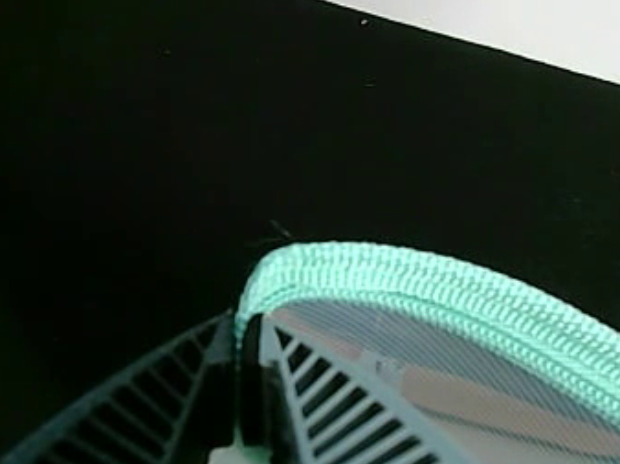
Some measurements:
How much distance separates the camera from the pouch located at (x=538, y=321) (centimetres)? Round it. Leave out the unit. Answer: 15
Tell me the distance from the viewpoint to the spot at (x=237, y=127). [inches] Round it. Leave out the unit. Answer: 11
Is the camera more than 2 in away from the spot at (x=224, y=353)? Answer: Yes.
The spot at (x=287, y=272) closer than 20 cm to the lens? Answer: Yes.
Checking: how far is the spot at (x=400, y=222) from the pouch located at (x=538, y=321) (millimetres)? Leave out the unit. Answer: 130
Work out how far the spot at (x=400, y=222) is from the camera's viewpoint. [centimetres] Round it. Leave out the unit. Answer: 28
